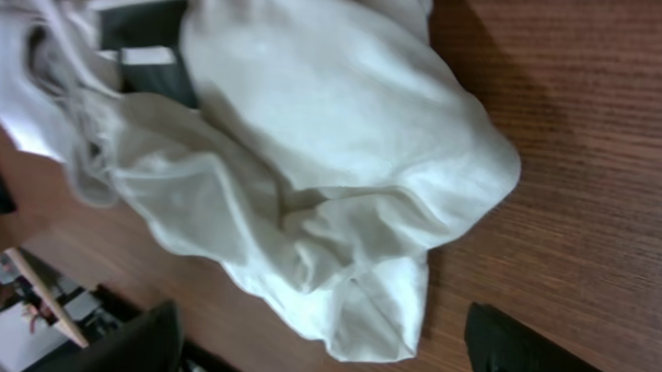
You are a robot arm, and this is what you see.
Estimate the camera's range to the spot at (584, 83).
11.0 cm
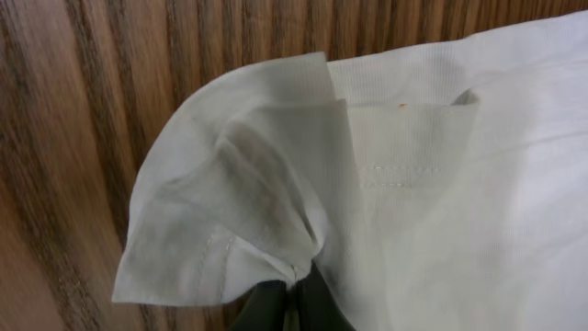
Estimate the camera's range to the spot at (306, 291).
7.0 cm
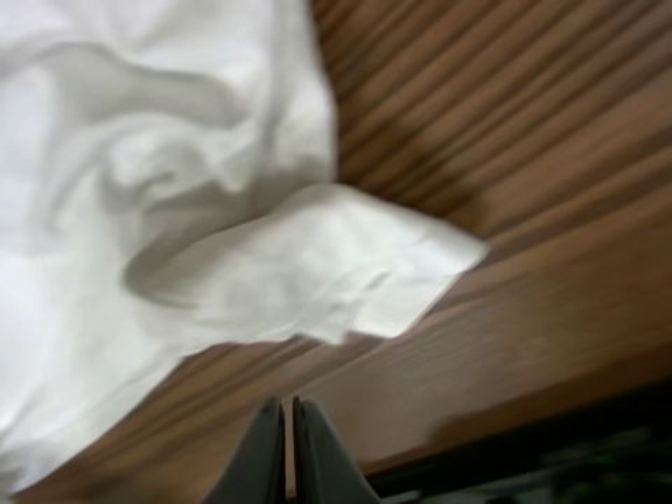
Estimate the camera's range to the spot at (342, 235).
17.7 cm
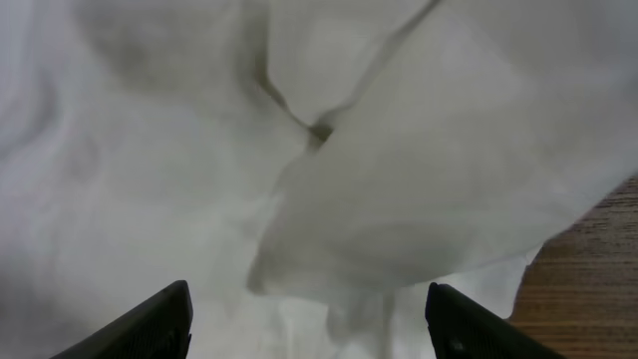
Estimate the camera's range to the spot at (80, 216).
16.8 cm
